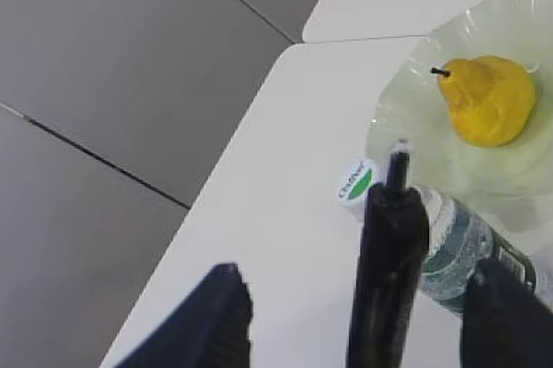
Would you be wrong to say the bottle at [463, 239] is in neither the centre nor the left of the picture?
no

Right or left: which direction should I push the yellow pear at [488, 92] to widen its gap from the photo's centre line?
right

